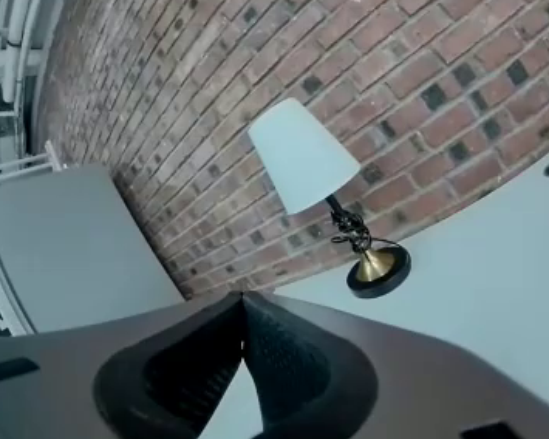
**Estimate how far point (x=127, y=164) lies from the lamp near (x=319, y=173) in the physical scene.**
Roughly 806 millimetres.

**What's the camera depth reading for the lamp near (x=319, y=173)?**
Roughly 370 millimetres.

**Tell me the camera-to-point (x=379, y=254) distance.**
Roughly 454 millimetres.

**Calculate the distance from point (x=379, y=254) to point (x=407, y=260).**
Roughly 54 millimetres.

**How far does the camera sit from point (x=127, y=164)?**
Roughly 812 millimetres.

